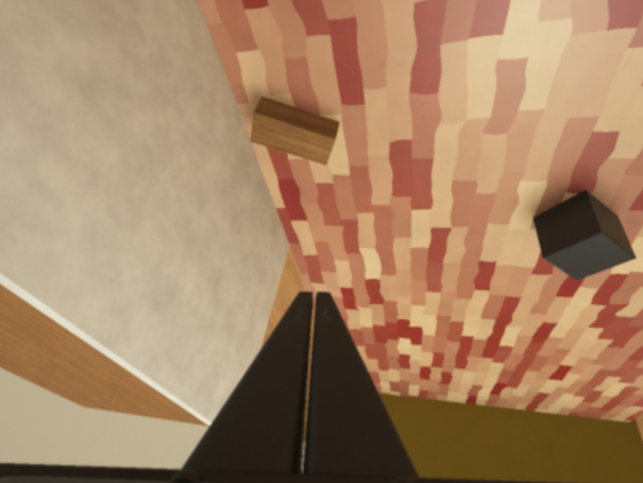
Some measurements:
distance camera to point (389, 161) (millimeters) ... 330
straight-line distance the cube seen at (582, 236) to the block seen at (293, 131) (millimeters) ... 244
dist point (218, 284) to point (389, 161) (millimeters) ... 506
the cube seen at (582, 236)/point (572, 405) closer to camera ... cube seen at (582, 236)
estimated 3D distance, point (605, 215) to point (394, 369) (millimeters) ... 472
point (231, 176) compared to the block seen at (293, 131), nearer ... block seen at (293, 131)
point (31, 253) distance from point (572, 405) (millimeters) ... 858
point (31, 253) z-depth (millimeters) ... 373
